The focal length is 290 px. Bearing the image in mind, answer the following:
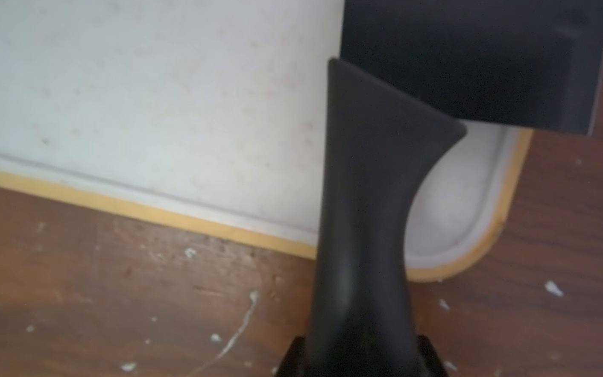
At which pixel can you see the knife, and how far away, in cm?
(473, 12), 6.7 cm

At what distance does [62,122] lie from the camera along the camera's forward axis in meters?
0.092

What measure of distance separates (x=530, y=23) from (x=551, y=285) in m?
0.081

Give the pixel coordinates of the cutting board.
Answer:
(127, 55)

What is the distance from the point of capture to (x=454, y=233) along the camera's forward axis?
0.285 ft

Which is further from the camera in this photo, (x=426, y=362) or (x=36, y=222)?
(x=36, y=222)

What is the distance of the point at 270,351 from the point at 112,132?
80mm

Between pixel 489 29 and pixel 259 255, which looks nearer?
pixel 489 29

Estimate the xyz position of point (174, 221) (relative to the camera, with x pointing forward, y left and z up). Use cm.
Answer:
(9.4, 3.7, -0.9)

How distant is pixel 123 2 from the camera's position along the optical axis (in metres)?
0.085

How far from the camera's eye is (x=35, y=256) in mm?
103

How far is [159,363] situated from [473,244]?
0.111 meters

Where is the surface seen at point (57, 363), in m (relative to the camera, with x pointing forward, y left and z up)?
(0.110, 0.078, -0.053)

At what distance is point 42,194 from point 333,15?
9.7 cm

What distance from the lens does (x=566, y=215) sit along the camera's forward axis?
8.4 cm

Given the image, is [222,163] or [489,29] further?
[222,163]

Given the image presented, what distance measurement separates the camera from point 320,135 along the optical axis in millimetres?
86

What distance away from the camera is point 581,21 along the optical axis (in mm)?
65

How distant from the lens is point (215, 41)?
0.084 m
